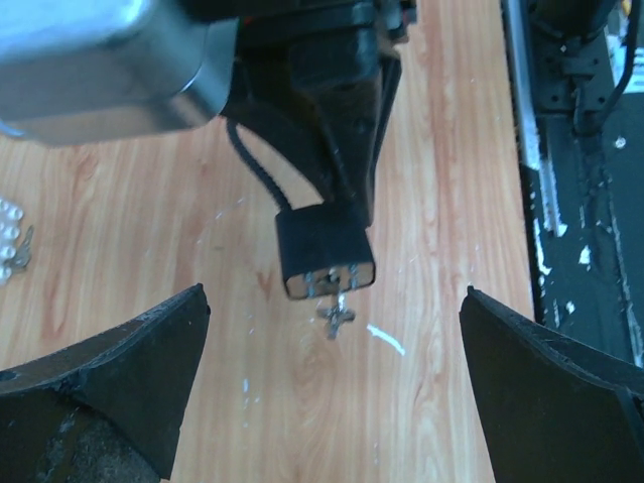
I want to know how far pixel 33,126 is from pixel 246,263. Measure in m. Leave out the unit.
0.265
Looking from the camera, how much further away is pixel 480,98 than pixel 368,395? Measure in m. Leave out the unit.
0.071
Range to pixel 246,263? Measure in m. Leave out the unit.
0.340
Could you tell me how far apart pixel 480,98 and pixel 580,336 really are? Measure in m. Leave out the unit.
0.213
what is distance of pixel 580,336 to the camera
Measure in m. Leave out the unit.
0.313
